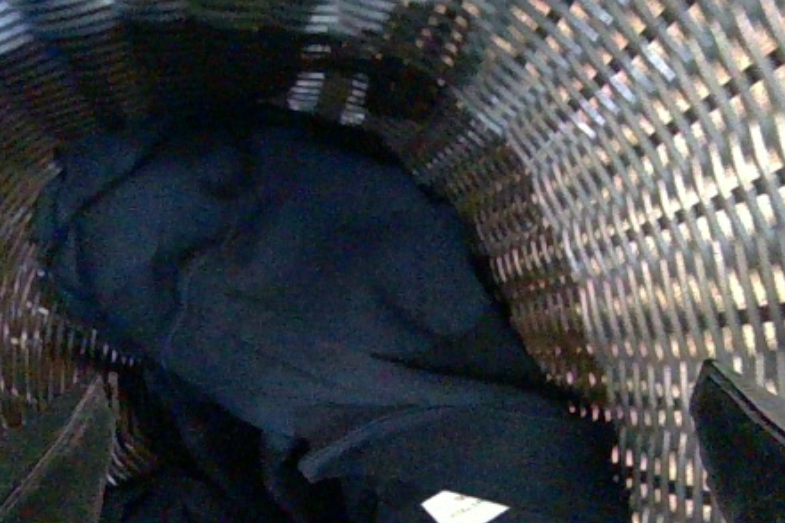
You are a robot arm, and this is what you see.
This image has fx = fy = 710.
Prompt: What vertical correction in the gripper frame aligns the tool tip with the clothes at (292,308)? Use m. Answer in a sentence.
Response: The up/down offset of the clothes at (292,308) from the tool axis, in the gripper's frame, is 0.125m down.

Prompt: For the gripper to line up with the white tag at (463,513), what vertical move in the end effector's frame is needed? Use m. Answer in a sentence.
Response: In the end effector frame, the vertical misalignment between the approach axis and the white tag at (463,513) is 0.226m down.

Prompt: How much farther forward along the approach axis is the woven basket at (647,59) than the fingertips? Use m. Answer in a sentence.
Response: Along where the gripper points, the separation between its tips and the woven basket at (647,59) is 0.153m.

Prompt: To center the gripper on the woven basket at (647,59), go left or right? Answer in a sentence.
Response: In this image, the woven basket at (647,59) sits on the gripper's right.

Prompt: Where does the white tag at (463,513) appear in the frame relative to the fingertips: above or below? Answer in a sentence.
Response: The white tag at (463,513) appears below the fingertips in the frame.

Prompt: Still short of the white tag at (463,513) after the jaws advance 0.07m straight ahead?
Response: Yep

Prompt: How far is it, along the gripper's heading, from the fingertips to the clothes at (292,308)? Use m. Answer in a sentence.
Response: Along where the gripper points, the separation between its tips and the clothes at (292,308) is 0.187m.

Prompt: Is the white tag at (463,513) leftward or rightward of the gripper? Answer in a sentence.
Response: Relative to my fingers, the white tag at (463,513) is on my right.

